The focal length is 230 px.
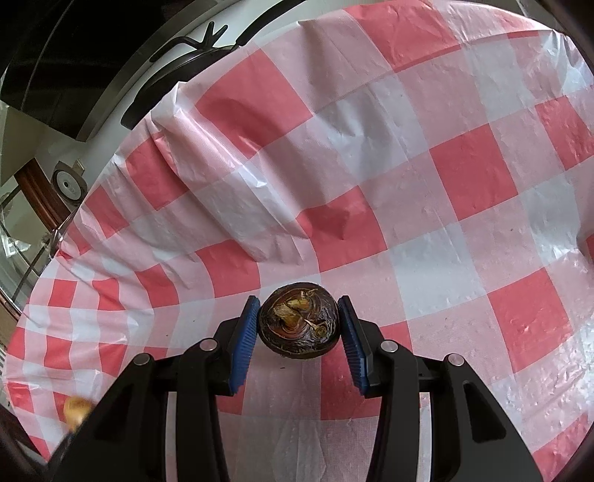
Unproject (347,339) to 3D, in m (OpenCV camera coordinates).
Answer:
(0.021, 0.040, 0.091)

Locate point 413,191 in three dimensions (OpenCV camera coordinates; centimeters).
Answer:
(8.0, -3.8, 14.2)

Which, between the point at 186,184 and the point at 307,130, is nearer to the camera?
the point at 307,130

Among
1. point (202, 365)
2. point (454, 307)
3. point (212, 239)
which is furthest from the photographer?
point (212, 239)

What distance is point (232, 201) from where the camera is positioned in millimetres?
152

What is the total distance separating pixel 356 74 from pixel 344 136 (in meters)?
0.04

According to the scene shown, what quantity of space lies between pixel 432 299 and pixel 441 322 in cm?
1.7

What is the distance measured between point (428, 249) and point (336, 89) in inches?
4.69

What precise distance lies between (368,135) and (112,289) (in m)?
0.36

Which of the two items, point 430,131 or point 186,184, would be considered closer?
point 430,131

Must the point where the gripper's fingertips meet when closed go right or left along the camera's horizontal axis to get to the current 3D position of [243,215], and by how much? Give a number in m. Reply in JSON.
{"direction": "left", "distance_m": 0.041}

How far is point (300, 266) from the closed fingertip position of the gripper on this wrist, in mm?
65

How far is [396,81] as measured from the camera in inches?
3.78

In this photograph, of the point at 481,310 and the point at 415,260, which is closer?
the point at 481,310

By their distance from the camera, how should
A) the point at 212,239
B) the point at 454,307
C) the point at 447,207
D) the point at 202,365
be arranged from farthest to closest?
the point at 212,239
the point at 447,207
the point at 454,307
the point at 202,365

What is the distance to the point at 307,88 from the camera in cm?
10.6

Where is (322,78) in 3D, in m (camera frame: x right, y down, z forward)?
(0.013, -0.093, 0.101)

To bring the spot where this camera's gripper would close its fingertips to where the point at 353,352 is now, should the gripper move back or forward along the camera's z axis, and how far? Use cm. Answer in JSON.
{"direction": "back", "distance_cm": 4.9}

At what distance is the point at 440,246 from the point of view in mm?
136

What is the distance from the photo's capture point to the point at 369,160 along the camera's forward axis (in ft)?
0.44

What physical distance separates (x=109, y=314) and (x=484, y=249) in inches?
17.00

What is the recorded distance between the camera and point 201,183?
14.2 cm

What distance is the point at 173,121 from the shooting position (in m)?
0.11

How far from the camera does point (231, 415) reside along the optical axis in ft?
0.40

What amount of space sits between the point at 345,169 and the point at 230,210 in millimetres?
85

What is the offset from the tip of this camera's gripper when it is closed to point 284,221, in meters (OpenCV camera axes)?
(-0.011, -0.055, 0.040)

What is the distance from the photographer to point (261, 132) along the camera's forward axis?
12.5 centimetres
